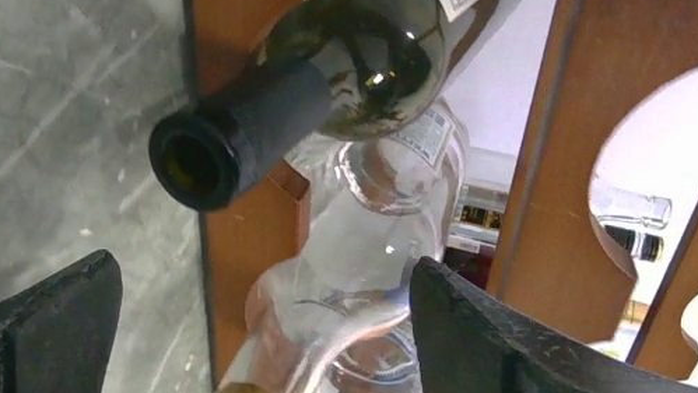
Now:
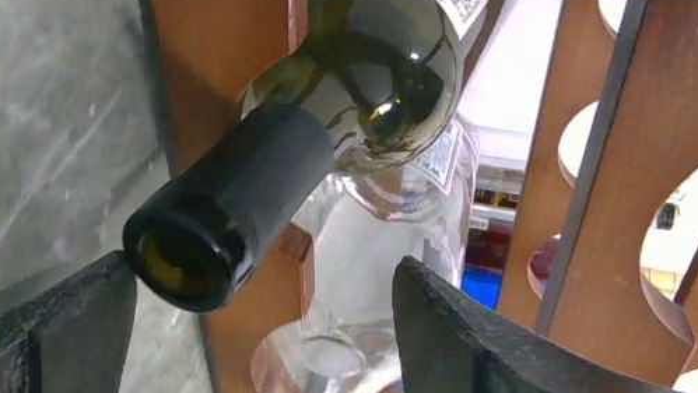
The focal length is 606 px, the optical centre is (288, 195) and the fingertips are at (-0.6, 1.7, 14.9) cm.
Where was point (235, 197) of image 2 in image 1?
[247, 113]
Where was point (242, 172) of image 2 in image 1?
[255, 97]
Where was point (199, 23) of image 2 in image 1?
out of view
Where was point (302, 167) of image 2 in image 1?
[304, 104]
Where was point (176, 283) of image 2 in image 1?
[188, 186]
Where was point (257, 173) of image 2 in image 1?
[266, 100]
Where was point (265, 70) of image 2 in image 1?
[279, 21]
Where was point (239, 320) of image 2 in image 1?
[238, 259]
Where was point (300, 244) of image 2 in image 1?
[298, 184]
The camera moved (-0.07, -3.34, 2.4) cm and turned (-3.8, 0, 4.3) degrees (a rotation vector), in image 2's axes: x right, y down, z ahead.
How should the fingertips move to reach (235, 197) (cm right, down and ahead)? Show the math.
Same point in image 1: (247, 113)
Lens distortion: small
Corrected for the turn = (247, 113) rotated by (3.8, 0, -4.3) degrees = (239, 75)
Parallax in y = 75 - 197 = -122 px
Pixels from centre = 75 - 195 = -120 px
Depth = (focal length * move down - pixels from centre * move ahead) / parallax = (606 * (-3.34) - (-120) * 2.4) / (-122) = (-2024.04 - (-288)) / (-122) = -1736.04 / (-122) = 14.2 cm
Right of the camera = (x - centre x) * depth / focal length = (235 - 288) * 14.2 / 606 = -1.2 cm
Down from the camera = (y - centre y) * depth / focal length = (197 - 195) * 14.2 / 606 = 0.0 cm
Offset = (right, down, depth) - fingertips = (-1.2, 0.0, 14.2) - (-0.6, 1.7, 14.9) = (-0.6, -1.7, -0.7) cm
Is that point where the fingertips would close? maybe
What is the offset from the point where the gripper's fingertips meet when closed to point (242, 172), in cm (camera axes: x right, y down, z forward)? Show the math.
Same point in image 1: (255, 97)
Lens distortion: small
Corrected for the turn = (255, 97) rotated by (3.8, 0, -4.3) degrees = (246, 58)
Parallax in y = 58 - 172 = -114 px
Pixels from centre = 58 - 195 = -137 px
Depth = (focal length * move down - pixels from centre * move ahead) / parallax = (606 * (-3.34) - (-137) * 2.4) / (-114) = (-2024.04 - (-328.8)) / (-114) = -1695.24 / (-114) = 14.9 cm
Right of the camera = (x - centre x) * depth / focal length = (242 - 288) * 14.9 / 606 = -1.1 cm
Down from the camera = (y - centre y) * depth / focal length = (172 - 195) * 14.9 / 606 = -0.6 cm
Offset = (right, down, depth) - fingertips = (-1.1, -0.6, 14.9) - (-0.6, 1.7, 14.9) = (-0.5, -2.3, 0.0) cm
Is that point where the fingertips would close? no
